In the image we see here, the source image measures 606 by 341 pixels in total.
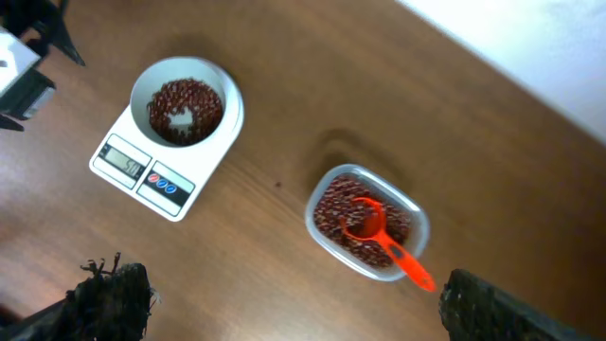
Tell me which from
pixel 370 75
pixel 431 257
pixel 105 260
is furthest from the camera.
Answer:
pixel 370 75

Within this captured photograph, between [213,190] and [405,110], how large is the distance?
338 millimetres

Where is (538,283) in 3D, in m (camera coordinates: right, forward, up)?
(0.389, 0.498, -0.186)

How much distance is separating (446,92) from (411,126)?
0.092 m

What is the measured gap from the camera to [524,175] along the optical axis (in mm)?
522

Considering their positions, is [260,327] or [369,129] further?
[369,129]

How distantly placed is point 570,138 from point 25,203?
886 millimetres

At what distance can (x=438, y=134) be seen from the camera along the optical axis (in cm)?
51.5

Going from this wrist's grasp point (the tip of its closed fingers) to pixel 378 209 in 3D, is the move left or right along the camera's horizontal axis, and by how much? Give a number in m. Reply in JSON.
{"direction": "right", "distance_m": 0.110}

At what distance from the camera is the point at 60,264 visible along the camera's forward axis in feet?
1.408

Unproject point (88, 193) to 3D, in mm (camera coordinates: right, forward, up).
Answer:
(-309, 444, -35)

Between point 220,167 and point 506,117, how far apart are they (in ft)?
1.621

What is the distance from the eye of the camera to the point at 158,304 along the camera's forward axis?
43.5 cm

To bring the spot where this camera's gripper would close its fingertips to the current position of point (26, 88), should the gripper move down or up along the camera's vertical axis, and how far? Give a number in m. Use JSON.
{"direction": "up", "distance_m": 0.099}

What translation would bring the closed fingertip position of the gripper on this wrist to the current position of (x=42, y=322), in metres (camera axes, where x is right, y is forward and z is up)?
(-0.050, -0.036, 0.005)

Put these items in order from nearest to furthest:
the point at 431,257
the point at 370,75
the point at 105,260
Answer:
the point at 105,260 → the point at 431,257 → the point at 370,75

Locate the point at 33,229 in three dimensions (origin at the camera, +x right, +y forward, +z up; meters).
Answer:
(-0.378, 0.431, -0.085)

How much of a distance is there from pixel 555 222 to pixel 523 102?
0.213 metres

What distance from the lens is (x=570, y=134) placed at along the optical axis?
54.3cm

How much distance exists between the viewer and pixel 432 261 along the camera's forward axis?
483 millimetres

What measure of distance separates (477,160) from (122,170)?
0.560 metres

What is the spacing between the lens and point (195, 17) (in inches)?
19.54

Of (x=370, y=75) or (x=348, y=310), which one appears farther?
(x=370, y=75)

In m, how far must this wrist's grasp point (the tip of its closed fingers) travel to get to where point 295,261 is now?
0.381

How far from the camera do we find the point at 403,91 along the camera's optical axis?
519 mm

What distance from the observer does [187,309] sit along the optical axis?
438 millimetres

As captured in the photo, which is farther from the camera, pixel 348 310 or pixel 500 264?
pixel 500 264
